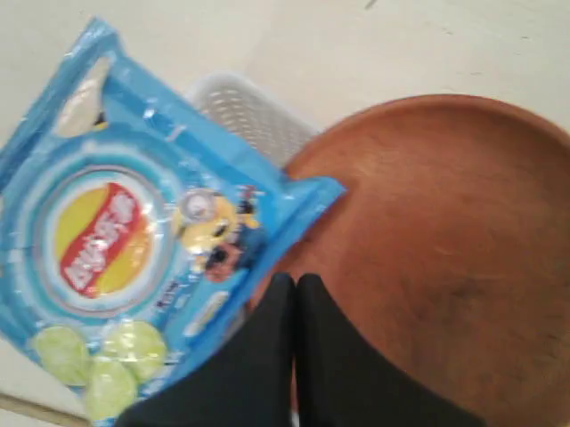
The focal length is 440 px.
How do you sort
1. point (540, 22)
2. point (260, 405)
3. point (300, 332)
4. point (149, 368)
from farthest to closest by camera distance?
point (540, 22) > point (149, 368) > point (300, 332) > point (260, 405)

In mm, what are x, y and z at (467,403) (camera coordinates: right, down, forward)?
(70, 80, 171)

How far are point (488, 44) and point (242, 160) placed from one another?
0.688 feet

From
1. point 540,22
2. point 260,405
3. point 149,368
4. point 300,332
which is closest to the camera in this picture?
point 260,405

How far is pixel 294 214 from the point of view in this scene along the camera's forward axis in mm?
157

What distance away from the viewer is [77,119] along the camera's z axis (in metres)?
0.161

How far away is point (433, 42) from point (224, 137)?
19.1cm

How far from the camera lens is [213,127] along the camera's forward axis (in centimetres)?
16.2

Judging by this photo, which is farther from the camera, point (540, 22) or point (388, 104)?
point (540, 22)

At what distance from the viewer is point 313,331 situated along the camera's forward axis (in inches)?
3.40

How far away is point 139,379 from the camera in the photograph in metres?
0.153

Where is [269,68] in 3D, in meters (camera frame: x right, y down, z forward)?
(-0.010, -0.086, 0.298)

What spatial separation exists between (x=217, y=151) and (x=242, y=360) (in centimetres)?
9.7

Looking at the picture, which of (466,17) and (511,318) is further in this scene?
(466,17)

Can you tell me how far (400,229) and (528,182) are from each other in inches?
1.92

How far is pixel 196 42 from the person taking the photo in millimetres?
308

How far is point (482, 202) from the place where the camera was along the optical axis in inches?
6.66

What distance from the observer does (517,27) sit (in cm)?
28.4

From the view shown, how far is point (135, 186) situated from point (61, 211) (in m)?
0.030

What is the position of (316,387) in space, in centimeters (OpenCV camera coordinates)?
(0.5, 2.9, 6.6)

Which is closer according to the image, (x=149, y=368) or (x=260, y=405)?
(x=260, y=405)

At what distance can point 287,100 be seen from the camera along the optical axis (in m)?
0.292

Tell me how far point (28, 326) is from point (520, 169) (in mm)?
188
